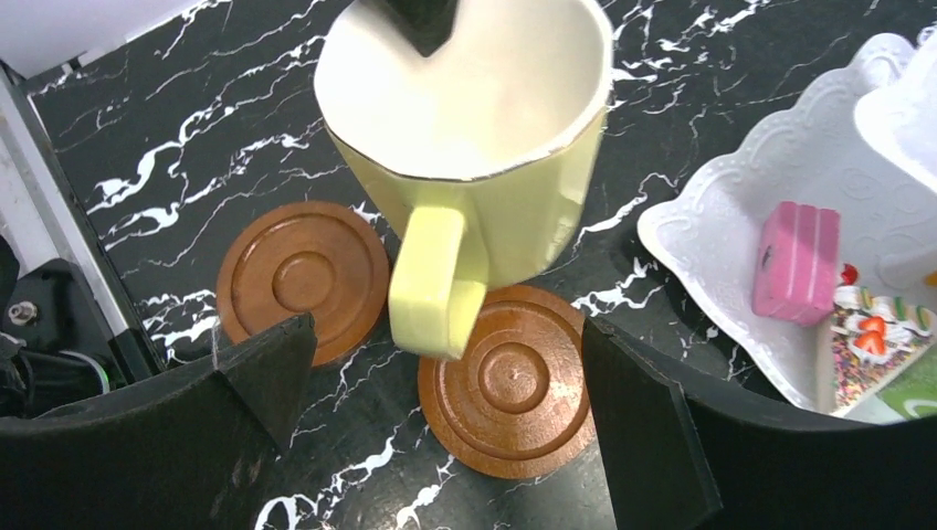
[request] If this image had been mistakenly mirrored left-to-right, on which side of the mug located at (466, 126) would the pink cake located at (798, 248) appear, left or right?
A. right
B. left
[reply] B.
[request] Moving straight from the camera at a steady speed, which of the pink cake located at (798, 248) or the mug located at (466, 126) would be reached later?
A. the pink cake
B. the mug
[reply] A.
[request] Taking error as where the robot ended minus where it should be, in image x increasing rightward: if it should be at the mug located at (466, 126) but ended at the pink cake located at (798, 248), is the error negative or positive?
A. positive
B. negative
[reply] A.
